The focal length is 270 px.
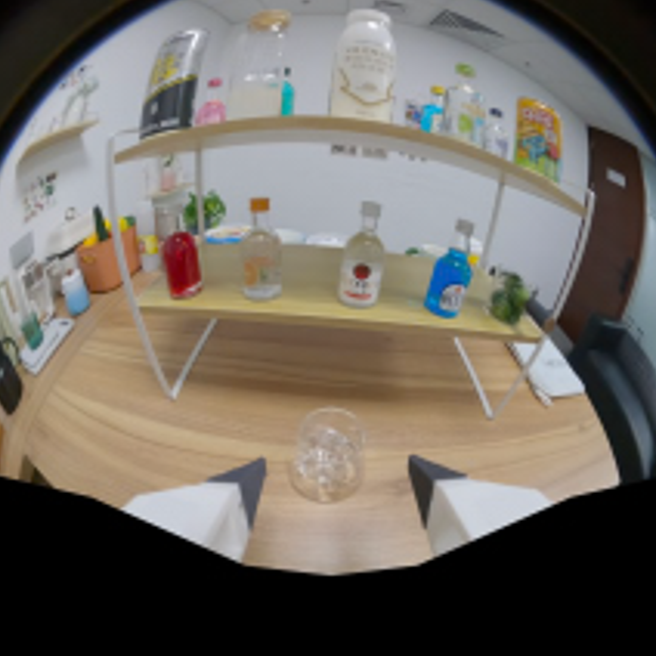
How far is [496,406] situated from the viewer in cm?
36.4

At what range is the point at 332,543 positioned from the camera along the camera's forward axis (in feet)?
0.68

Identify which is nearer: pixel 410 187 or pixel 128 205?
pixel 128 205

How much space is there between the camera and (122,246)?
19.9 cm

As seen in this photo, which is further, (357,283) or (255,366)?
(255,366)

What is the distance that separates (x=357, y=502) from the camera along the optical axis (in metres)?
0.25

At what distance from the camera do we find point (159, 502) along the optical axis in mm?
65

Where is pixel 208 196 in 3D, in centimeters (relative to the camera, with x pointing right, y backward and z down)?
(-65.2, -124.9, -72.2)

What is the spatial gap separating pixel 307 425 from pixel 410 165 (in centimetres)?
201.2

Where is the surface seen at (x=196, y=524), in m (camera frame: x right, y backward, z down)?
(-0.041, -0.059, 0.060)

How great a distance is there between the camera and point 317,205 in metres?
1.89

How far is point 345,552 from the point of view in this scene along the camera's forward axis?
19.8 centimetres

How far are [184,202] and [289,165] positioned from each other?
31.21 inches

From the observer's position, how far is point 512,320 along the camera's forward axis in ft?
0.84

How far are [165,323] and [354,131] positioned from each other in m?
0.49

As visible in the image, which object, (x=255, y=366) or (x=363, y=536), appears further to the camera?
(x=255, y=366)

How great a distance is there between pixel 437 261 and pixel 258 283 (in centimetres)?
17.5

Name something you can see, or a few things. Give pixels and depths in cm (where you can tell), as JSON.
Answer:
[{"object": "glass", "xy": [326, 453]}, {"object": "worktop", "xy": [171, 425], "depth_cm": 30.0}, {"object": "shelf bottle", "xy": [360, 258], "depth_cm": 22.9}]
